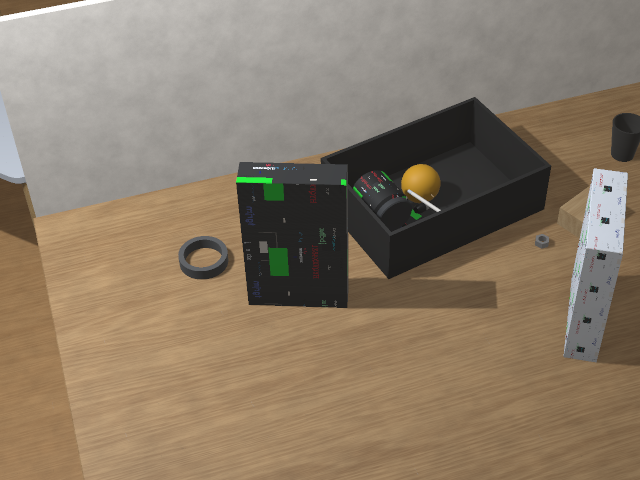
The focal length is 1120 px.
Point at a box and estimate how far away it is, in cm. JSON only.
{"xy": [294, 233], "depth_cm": 199.6}
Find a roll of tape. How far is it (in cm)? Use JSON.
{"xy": [207, 270], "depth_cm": 217.6}
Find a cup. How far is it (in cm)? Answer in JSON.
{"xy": [625, 136], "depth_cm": 234.7}
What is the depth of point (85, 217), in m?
2.323
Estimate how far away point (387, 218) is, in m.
2.173
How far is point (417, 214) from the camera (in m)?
2.245
